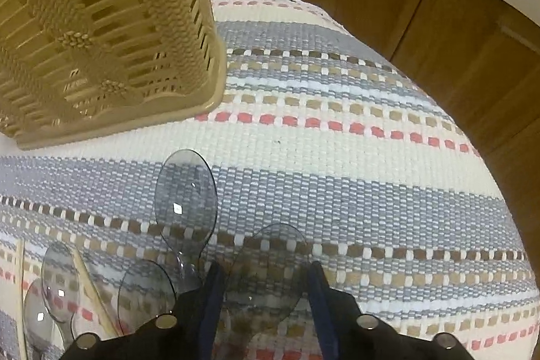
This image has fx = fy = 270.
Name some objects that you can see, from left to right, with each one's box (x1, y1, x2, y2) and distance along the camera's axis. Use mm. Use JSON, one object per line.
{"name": "clear plastic spoon", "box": [41, 241, 80, 349], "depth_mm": 128}
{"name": "clear plastic spoon", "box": [118, 260, 176, 334], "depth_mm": 128}
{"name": "clear plastic spoon", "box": [154, 149, 217, 294], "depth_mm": 140}

